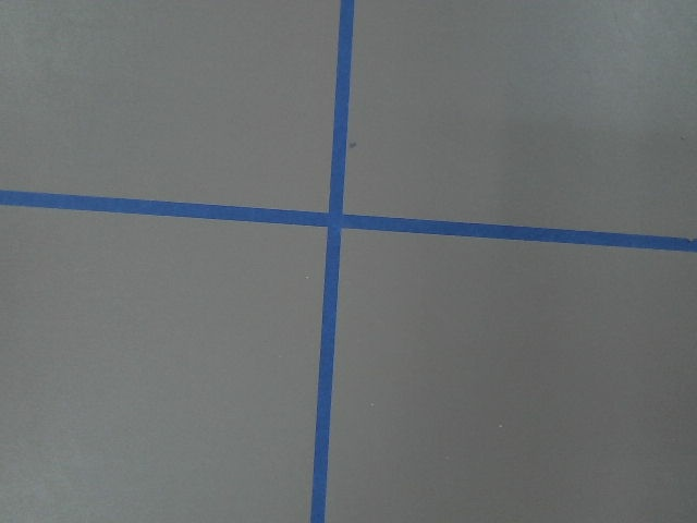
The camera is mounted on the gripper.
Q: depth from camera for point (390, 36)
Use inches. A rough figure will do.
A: About 14 in.
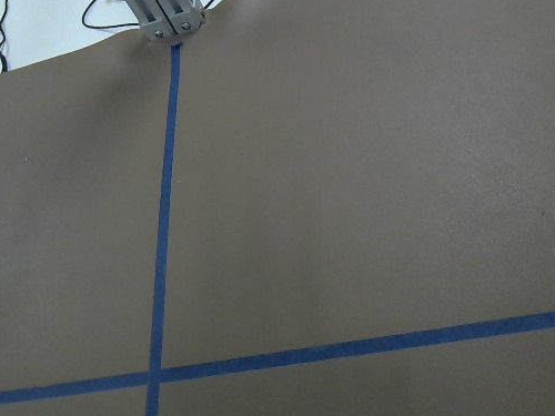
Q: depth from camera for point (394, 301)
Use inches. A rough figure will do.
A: About 14 in.
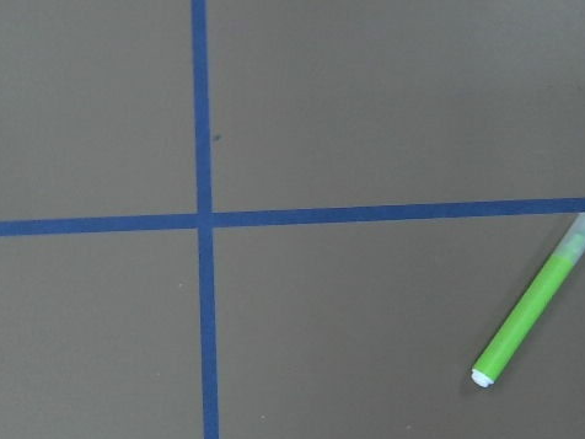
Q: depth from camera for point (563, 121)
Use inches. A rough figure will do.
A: About 16 in.
